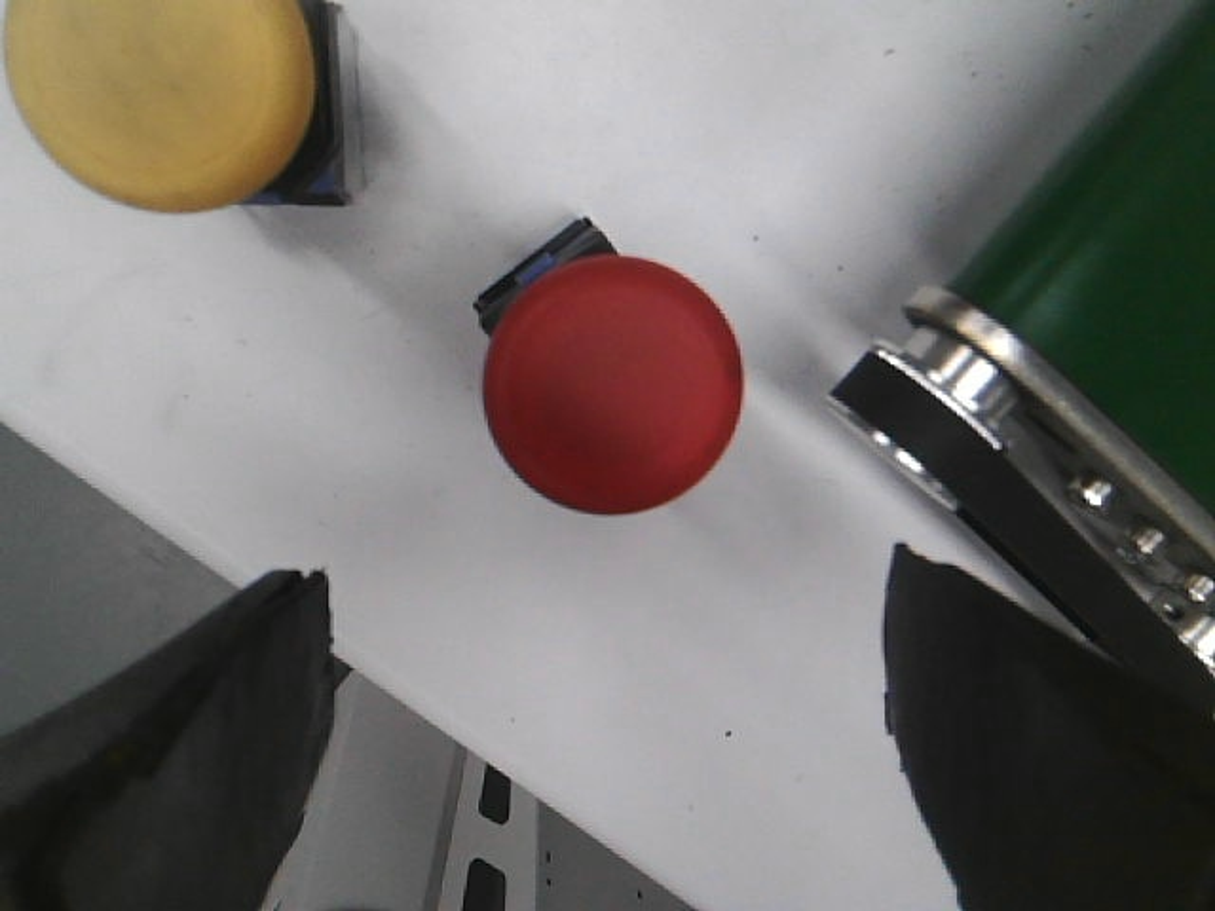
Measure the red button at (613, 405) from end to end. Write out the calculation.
Real size ≈ 3.7 cm
Edges: (613, 257), (613, 513)
Size in the image = 513 - 257 = 256 px
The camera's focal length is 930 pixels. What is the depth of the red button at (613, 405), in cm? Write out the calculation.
Distance from the camera = focal length * real size / size in the image = 930 * 3.7 / 256 = 13.4 cm
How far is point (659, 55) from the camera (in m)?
0.197
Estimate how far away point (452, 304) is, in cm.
20.3
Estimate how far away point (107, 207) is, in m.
0.192
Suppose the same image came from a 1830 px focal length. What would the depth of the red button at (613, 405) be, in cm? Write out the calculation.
Distance from the camera = focal length * real size / size in the image = 1830 * 3.7 / 256 = 26.4 cm
